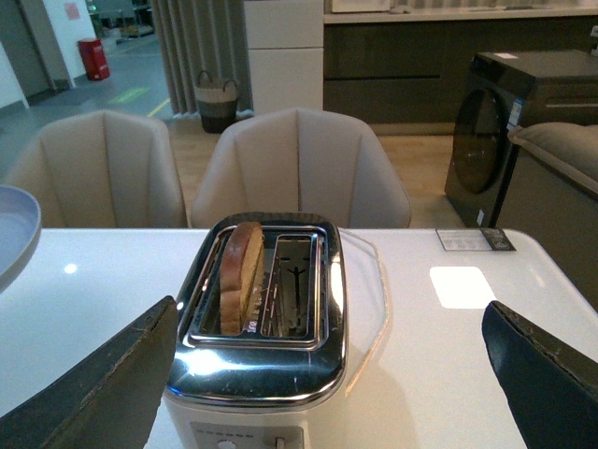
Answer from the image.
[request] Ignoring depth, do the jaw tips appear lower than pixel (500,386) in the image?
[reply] No
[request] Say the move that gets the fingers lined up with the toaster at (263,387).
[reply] Left: 3.3 centimeters, down: 15.4 centimeters
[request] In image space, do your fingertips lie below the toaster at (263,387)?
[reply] No
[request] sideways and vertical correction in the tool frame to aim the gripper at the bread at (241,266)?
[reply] Left: 5.7 centimeters, down: 11.5 centimeters
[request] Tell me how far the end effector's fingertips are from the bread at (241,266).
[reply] Roughly 22.2 centimeters
